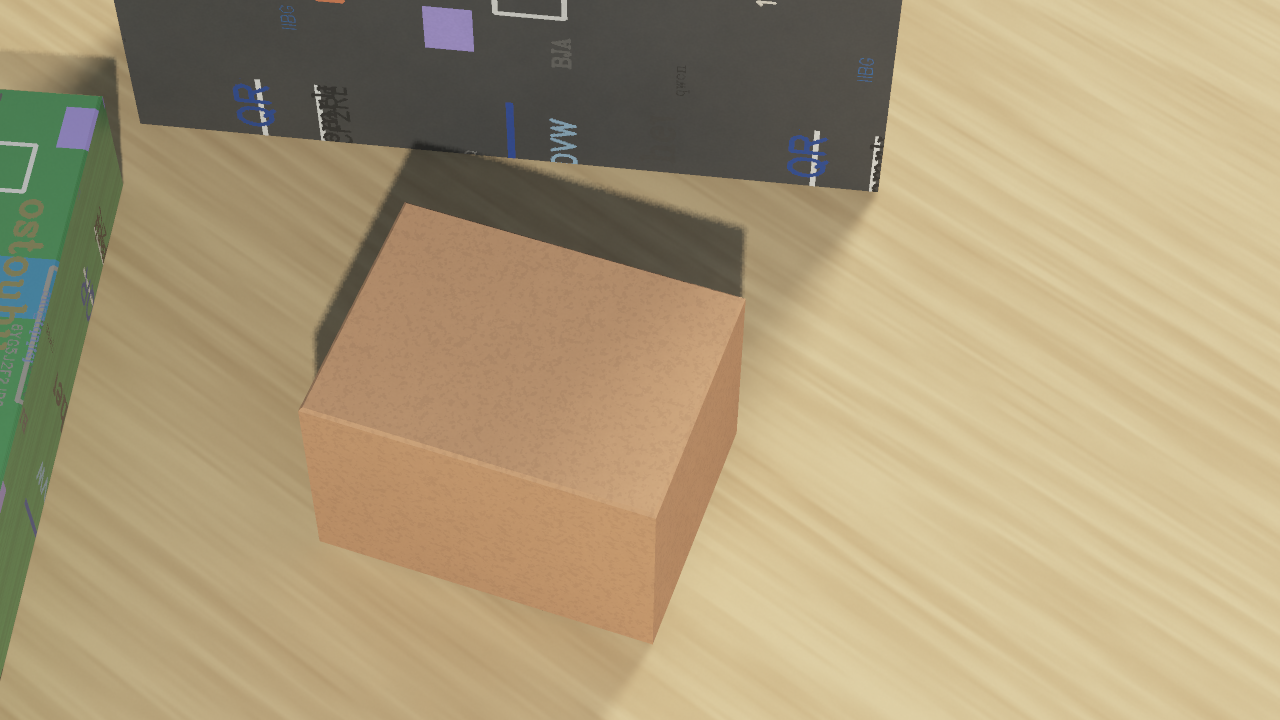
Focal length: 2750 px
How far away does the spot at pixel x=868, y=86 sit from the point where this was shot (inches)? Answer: 27.9 inches
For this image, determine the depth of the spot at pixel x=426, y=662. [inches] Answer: 25.9 inches
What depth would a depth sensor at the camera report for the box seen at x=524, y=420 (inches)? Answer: 24.7 inches
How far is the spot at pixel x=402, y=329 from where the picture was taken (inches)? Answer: 25.3 inches
